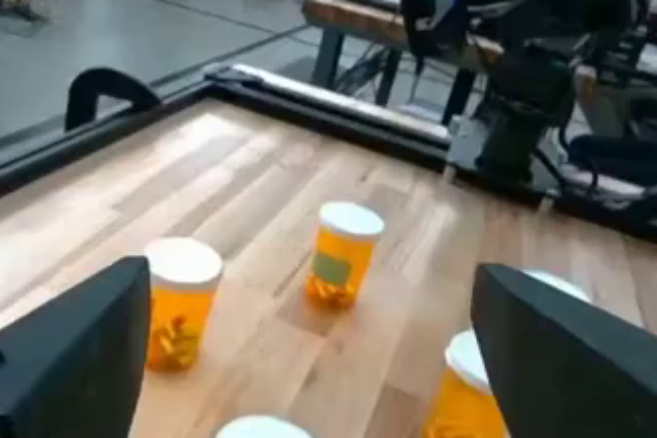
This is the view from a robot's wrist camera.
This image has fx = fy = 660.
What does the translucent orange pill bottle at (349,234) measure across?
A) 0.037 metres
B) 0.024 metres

A

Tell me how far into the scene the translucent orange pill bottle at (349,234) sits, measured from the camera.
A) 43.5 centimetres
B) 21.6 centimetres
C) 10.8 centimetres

A

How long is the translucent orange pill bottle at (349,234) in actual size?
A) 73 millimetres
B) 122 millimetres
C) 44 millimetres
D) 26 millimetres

A

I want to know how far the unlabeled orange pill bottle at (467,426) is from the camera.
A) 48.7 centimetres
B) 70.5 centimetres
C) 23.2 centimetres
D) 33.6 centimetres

D

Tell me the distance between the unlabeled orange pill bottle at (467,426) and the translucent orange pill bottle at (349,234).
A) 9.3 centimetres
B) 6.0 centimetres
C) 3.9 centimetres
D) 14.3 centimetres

D

